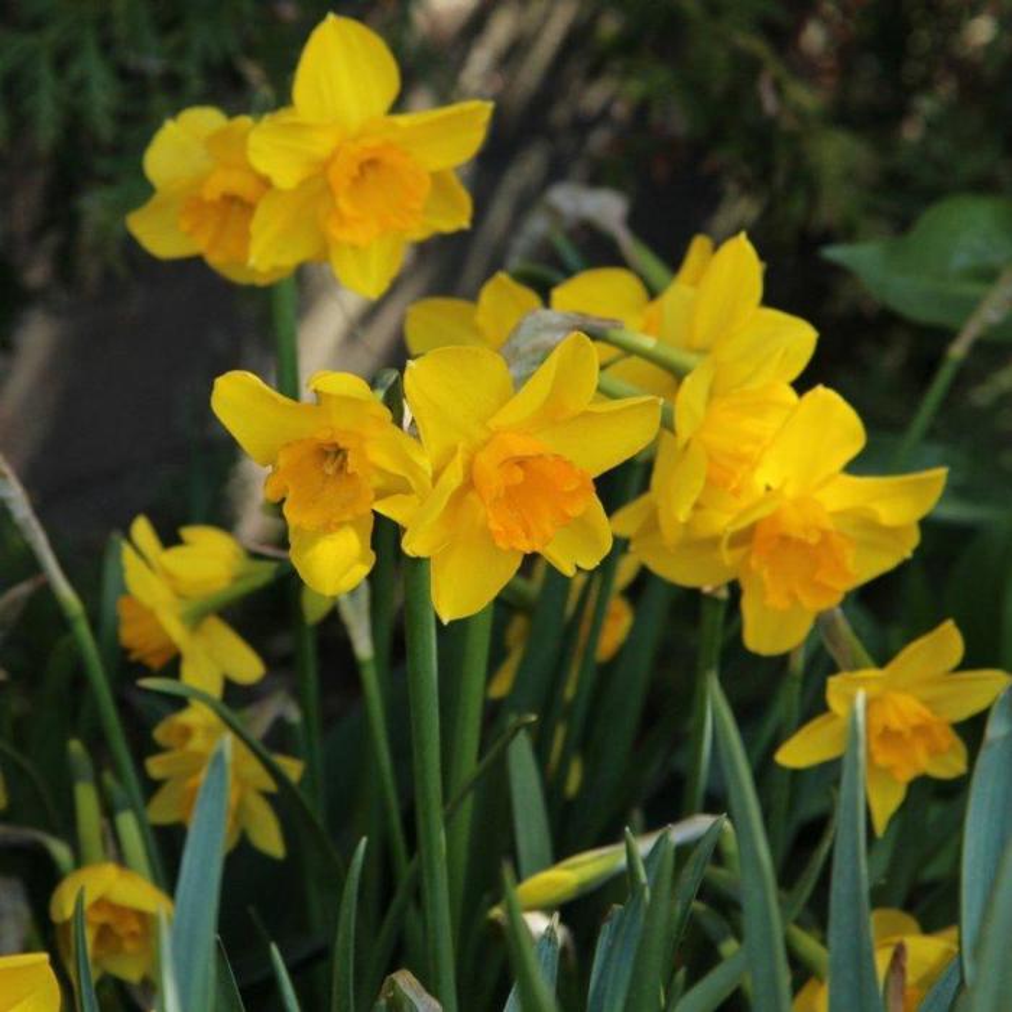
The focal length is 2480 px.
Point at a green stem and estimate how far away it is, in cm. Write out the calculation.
Position in the image: (430, 775)
Edges: (412, 558), (447, 1009)
Size in the image = sqrt((447 - 412)^2 + (1009 - 558)^2) = 452 px
Real size: about 10.1 cm
Distance = focal length * real size / size in the image = 2480 * 10.1 / 452 = 55.4 cm
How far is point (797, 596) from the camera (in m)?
0.602
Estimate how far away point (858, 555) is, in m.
0.621
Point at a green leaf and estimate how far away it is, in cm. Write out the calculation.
Position in the image: (986, 829)
Edges: (966, 982), (1006, 690)
Size in the image = sqrt((1006 - 966)^2 + (982 - 690)^2) = 295 px
Real size: about 6.7 cm
Distance = focal length * real size / size in the image = 2480 * 6.7 / 295 = 56.3 cm
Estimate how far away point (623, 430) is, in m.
0.538
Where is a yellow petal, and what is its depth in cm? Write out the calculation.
Position in the image: (456, 398)
Edges: (432, 470), (482, 349)
Size in the image = sqrt((482 - 432)^2 + (470 - 349)^2) = 131 px
Real size: about 2.8 cm
Distance = focal length * real size / size in the image = 2480 * 2.8 / 131 = 53.0 cm
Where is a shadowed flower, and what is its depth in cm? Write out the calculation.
Position in the image: (513, 467)
Edges: (441, 618), (580, 334)
Size in the image = sqrt((580 - 441)^2 + (618 - 334)^2) = 316 px
Real size: about 6.7 cm
Distance = focal length * real size / size in the image = 2480 * 6.7 / 316 = 52.6 cm
